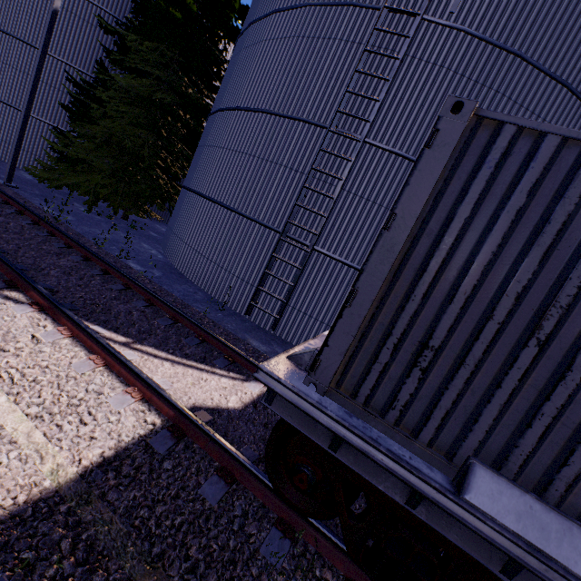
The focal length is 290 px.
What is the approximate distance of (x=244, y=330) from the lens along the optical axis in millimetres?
7852

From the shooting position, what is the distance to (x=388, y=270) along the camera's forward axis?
240 cm

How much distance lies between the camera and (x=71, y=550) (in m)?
2.13

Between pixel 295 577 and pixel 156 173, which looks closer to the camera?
pixel 295 577

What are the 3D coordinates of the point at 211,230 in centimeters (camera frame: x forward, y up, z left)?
(973, 202, 266)

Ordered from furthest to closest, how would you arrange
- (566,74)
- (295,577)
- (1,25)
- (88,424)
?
(1,25)
(566,74)
(88,424)
(295,577)

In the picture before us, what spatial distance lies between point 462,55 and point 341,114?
3075mm

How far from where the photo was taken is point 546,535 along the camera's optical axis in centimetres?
194

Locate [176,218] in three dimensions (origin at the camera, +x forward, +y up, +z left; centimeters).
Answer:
(1177, 292, 462)

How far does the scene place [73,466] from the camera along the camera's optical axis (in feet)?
8.85

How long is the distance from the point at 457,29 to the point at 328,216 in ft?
17.5

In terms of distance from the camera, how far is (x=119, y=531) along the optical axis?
242cm

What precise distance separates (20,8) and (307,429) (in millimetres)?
23091

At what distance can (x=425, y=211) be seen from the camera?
235 cm

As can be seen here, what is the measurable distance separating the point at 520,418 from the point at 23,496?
3.88 metres

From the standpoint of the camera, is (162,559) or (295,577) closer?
(162,559)

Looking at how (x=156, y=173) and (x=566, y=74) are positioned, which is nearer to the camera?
(x=566, y=74)

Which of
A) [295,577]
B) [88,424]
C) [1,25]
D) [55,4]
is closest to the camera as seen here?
[295,577]

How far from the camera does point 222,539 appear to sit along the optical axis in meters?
2.61

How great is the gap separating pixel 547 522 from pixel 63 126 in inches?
859

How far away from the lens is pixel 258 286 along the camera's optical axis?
8320 millimetres

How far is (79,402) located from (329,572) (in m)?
3.11

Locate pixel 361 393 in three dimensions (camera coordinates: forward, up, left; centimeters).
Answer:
(253, -90, -62)
